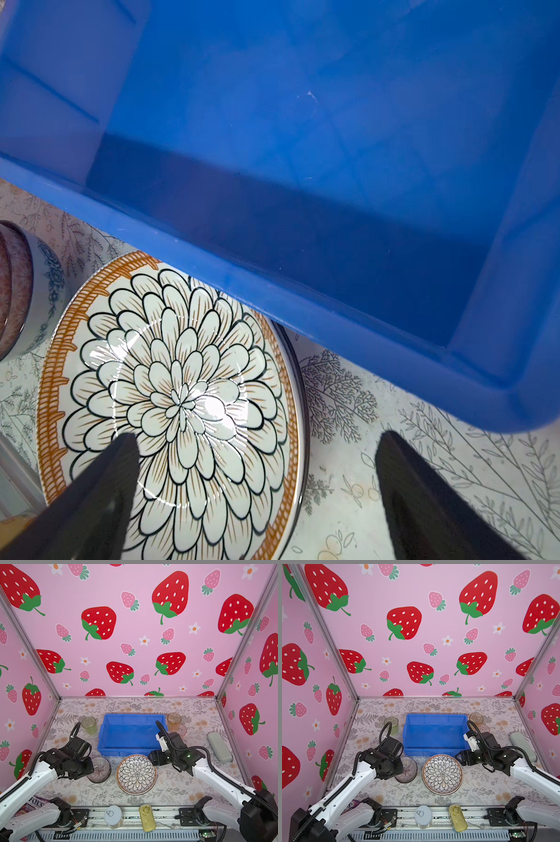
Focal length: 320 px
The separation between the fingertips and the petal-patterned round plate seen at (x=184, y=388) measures 14.0 cm.
